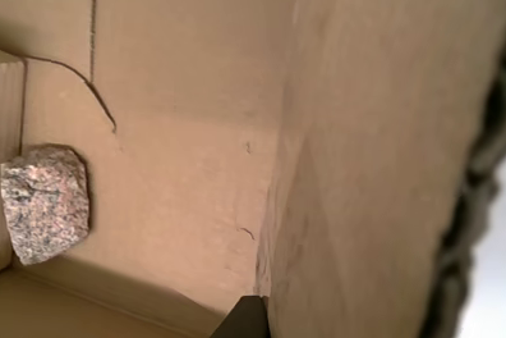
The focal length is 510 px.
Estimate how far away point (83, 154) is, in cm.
24.7
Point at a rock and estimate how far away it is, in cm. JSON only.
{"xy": [45, 199], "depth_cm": 23.9}
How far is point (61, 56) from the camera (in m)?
0.234
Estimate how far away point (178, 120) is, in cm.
22.1
